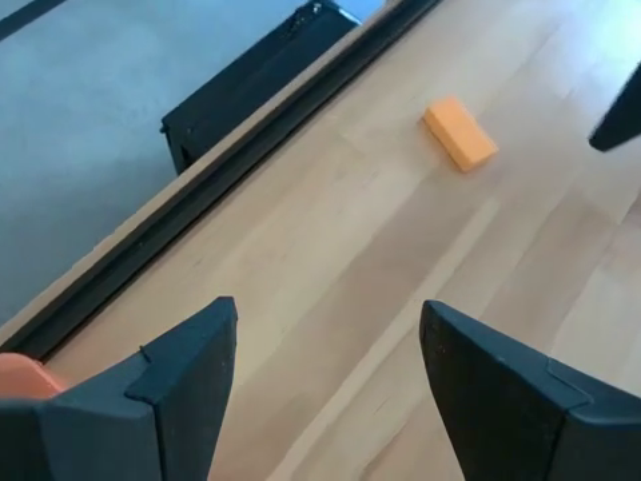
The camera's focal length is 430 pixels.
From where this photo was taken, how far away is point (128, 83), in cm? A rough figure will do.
130 cm or so.

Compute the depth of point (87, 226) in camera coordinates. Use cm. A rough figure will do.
Roughly 110 cm from the viewpoint.

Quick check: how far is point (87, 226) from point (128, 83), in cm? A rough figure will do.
I'd say 50 cm.

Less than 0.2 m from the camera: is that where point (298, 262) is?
No.

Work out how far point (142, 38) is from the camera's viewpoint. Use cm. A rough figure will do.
Point (142, 38) sits about 139 cm away.

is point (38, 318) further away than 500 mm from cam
No.

